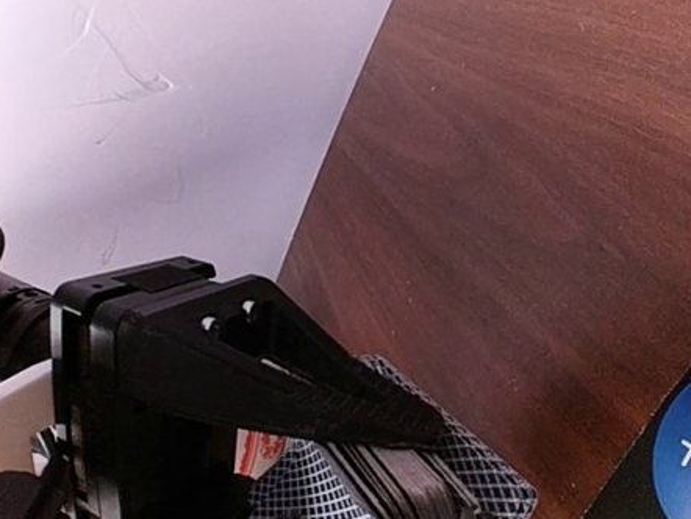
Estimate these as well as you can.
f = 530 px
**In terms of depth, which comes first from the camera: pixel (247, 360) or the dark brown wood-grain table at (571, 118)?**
Pixel (247, 360).

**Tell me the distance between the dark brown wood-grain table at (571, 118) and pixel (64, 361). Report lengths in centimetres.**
18.7 centimetres.

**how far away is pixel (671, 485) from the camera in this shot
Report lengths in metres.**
0.112 metres.

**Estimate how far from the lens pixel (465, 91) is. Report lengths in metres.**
0.248 metres.

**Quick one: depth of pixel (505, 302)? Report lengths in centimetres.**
19.7 centimetres.

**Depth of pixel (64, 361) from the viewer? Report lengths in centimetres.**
12.8 centimetres.

